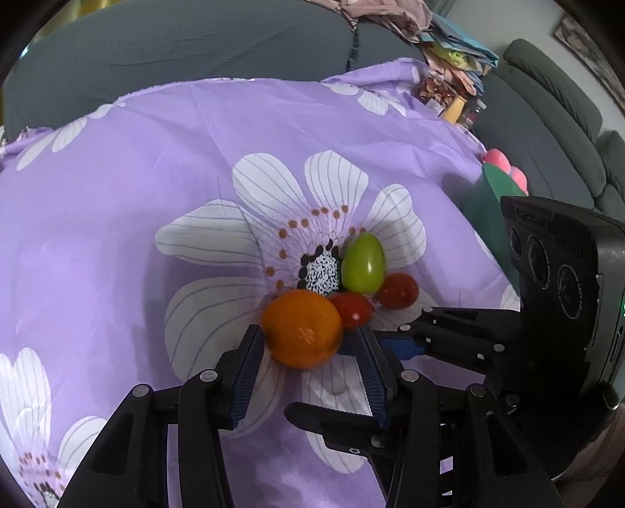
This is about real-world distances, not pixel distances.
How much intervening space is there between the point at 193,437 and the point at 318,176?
19.6 cm

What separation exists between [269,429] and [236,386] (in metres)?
0.046

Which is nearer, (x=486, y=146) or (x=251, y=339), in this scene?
(x=251, y=339)

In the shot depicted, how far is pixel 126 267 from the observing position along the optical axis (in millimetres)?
120

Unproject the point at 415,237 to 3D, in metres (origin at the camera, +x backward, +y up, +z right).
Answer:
(-0.206, 0.028, 0.096)

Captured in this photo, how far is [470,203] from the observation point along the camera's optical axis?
0.835ft

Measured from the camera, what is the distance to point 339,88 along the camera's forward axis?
1.249ft

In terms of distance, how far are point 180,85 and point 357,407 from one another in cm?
46.2

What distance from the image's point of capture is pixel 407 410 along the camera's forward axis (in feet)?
0.206

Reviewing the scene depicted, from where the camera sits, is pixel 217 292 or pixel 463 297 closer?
pixel 217 292

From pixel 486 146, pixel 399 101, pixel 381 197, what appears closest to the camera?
pixel 381 197

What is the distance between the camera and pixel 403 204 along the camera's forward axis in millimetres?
206

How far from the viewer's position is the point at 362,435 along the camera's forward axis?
74 mm

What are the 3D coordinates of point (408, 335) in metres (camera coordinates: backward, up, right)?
(-0.131, -0.040, 0.058)

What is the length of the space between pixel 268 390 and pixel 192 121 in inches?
10.87

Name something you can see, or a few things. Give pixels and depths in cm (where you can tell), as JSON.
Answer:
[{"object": "grey sofa", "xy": [195, 47]}, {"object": "purple flowered cloth", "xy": [116, 195], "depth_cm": 14.6}]

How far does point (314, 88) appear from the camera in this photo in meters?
0.350

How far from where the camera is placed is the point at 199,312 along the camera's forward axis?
0.373 feet
